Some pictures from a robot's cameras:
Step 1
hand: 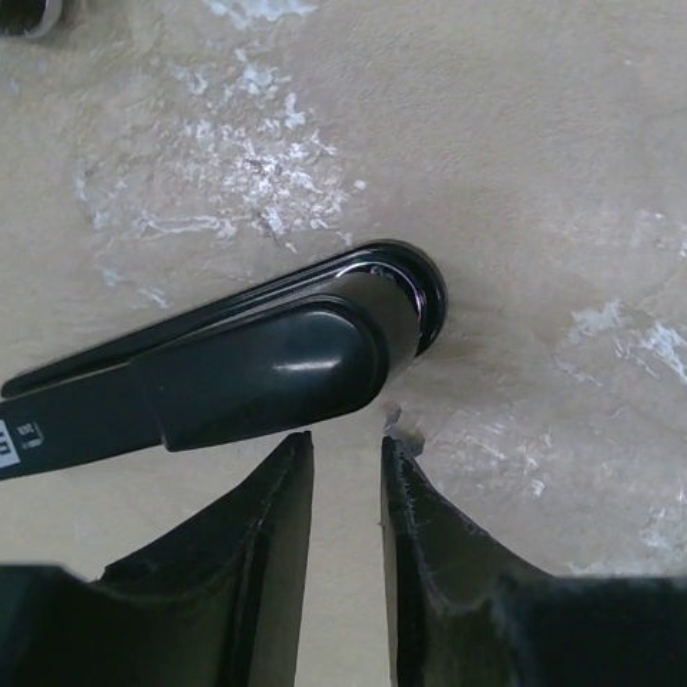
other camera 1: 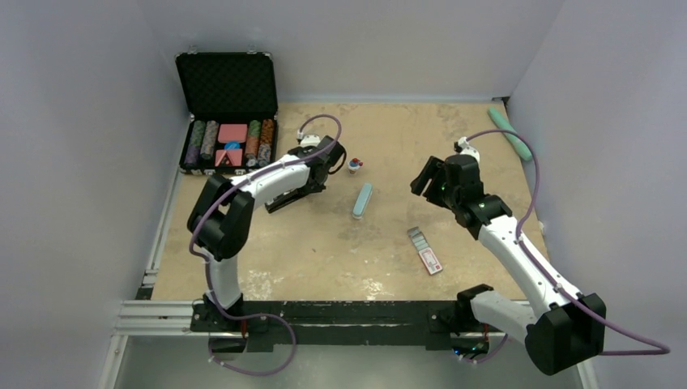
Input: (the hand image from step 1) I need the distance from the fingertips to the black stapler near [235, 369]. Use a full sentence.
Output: The distance separating the black stapler near [235, 369] from the fingertips is 0.033 metres.
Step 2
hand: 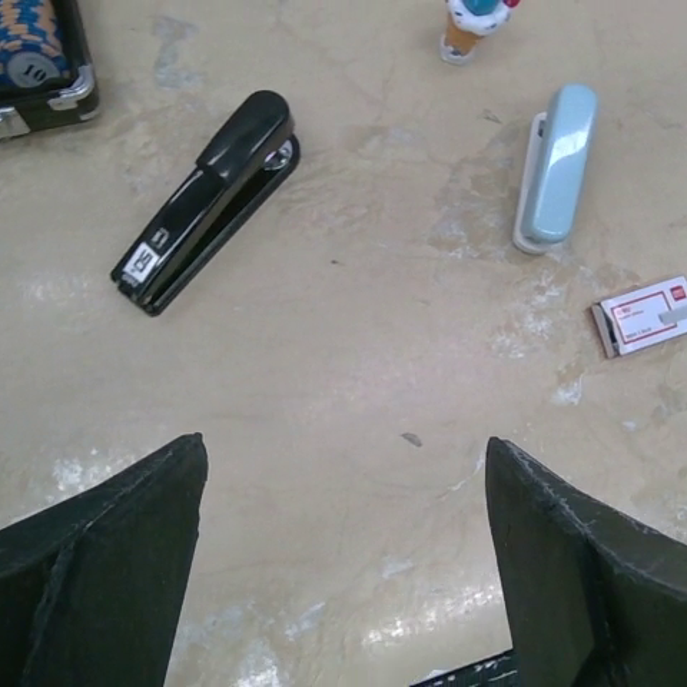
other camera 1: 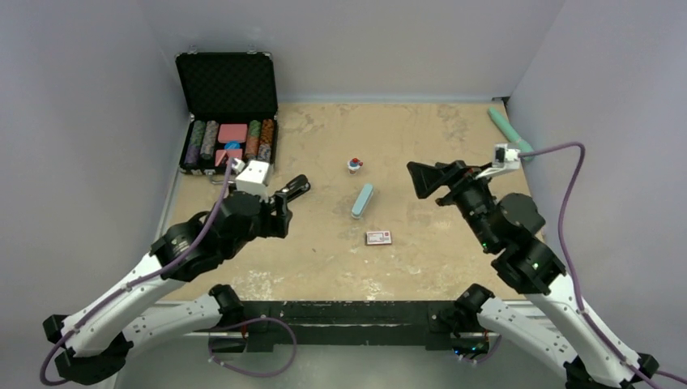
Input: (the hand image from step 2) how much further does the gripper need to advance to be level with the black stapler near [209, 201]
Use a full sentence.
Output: Looking down the gripper's axis, the fingertips are behind the black stapler near [209, 201] by 0.220 metres.
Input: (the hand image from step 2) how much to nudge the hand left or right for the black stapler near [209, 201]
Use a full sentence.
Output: The off-center distance of the black stapler near [209, 201] from the gripper centerline is 0.089 metres to the left.
